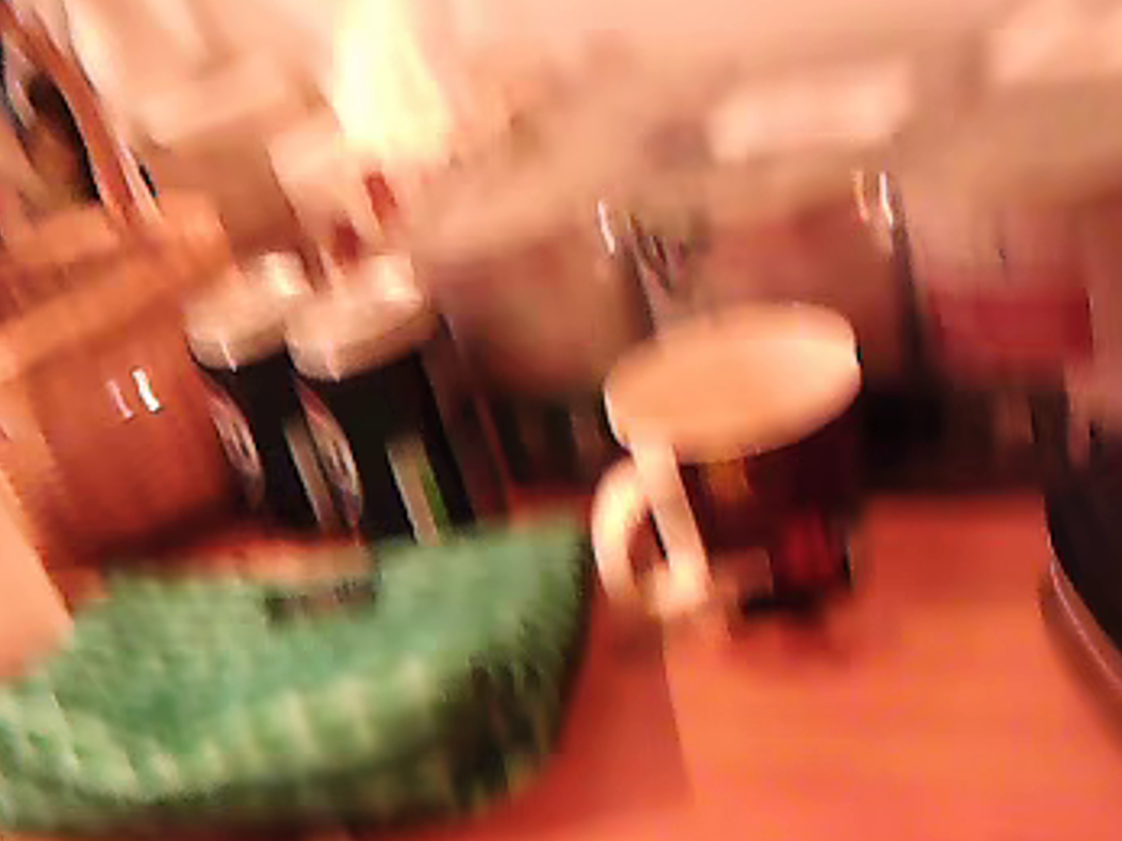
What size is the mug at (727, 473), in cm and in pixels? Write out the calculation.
True span ≈ 11.1 cm
Endpoints: (727, 308), (727, 609)
Span in the image = 609 - 308 = 301 px
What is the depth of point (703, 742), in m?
0.462
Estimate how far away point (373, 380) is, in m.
0.555
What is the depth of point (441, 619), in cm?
48.7
